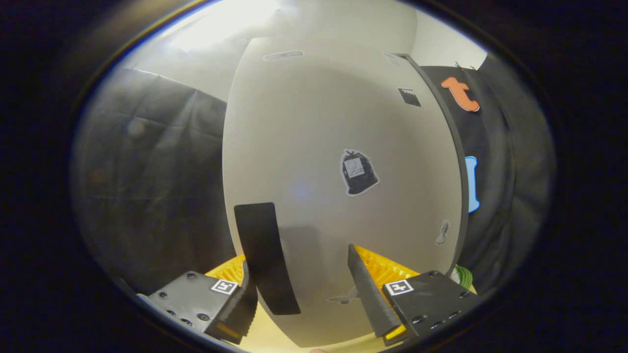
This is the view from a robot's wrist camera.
Point <208, 206> appears at a camera distance of 62 cm.
Between point <197, 98> and point <285, 135>, the one closer to the camera is point <285, 135>.
Point <282, 170> and point <196, 180> are 66 cm apart.
For point <196, 180> versus point <315, 175>, the deeper object is point <196, 180>.
The segment joining point <315, 175> and point <208, 206> has a length of 70 cm.
